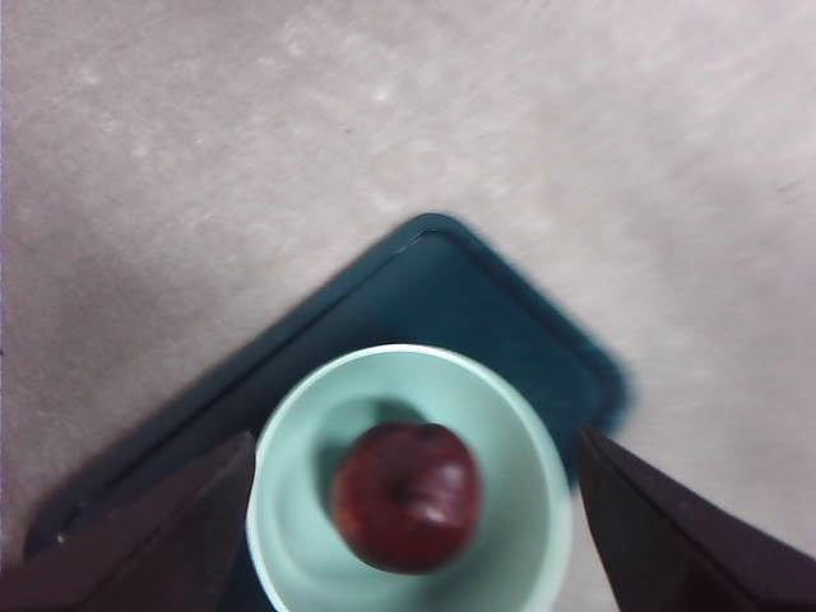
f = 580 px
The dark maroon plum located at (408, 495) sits 23 centimetres from the camera.
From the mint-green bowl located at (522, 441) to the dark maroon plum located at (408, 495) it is 6 centimetres.
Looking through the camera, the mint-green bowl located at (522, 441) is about 25 centimetres away.
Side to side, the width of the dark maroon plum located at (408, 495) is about 6 centimetres.
